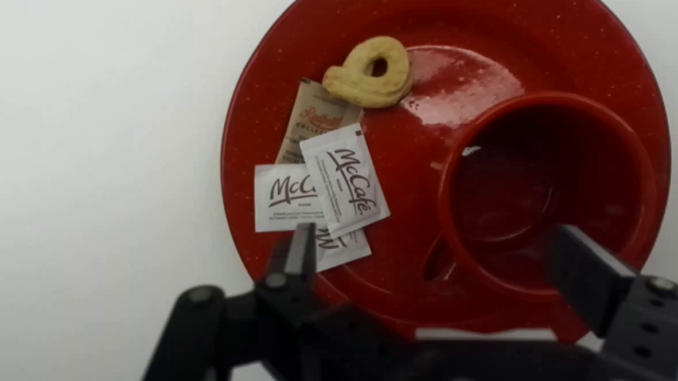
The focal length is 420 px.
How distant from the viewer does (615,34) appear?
229 millimetres

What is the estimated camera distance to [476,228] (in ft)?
0.88

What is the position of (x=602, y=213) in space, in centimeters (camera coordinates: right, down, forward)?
(13.8, 1.2, 21.7)

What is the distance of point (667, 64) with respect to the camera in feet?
0.83

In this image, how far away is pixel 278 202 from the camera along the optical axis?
0.26 metres

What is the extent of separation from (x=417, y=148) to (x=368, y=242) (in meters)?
0.07

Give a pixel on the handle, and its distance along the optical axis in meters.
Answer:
(432, 253), 0.272 meters

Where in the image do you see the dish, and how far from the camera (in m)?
[409, 176], 0.270 m

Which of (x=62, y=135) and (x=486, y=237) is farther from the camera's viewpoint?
(x=62, y=135)

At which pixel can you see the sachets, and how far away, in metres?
[345,179], 0.263 metres

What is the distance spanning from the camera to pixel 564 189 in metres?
0.25

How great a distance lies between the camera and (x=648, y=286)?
0.11m

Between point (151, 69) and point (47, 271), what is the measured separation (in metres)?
0.16

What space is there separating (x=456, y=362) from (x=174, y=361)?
0.06 metres

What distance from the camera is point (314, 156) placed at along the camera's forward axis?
0.851 feet

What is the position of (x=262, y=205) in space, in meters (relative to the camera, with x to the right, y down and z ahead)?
(-0.048, 0.010, 0.264)

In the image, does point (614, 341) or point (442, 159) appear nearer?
point (614, 341)

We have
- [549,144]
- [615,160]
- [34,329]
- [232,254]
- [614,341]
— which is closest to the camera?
[614,341]

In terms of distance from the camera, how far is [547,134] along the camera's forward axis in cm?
23.8

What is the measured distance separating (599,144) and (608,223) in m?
0.04
